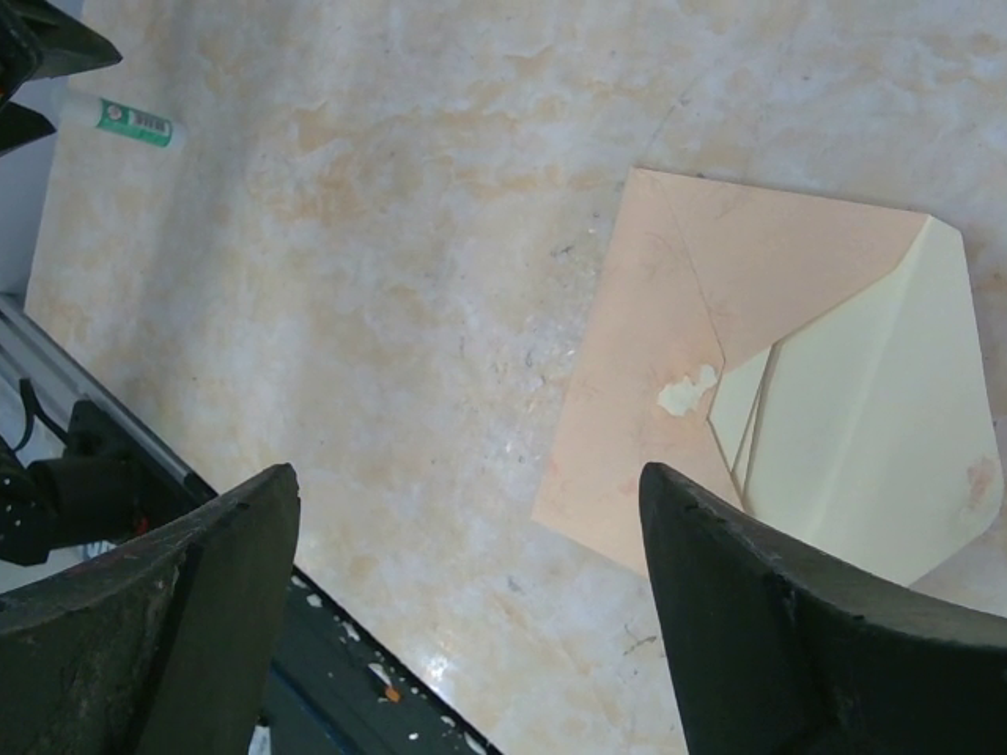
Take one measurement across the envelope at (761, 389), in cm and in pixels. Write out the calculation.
Actual size ≈ 15.1 cm
Endpoints: (577, 361), (992, 426)
Size in the image = √((992 − 577)² + (426 − 361)²) = 420 px
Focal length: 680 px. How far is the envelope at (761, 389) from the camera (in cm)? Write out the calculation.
Distance from the camera = focal length × actual size ÷ size in the image = 680 × 15.1 ÷ 420 = 24.4 cm
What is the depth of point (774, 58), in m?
0.256
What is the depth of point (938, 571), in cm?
22.8
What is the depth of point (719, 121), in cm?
26.8
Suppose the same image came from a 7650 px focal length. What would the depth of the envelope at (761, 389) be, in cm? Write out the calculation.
Distance from the camera = focal length × actual size ÷ size in the image = 7650 × 15.1 ÷ 420 = 275.0 cm
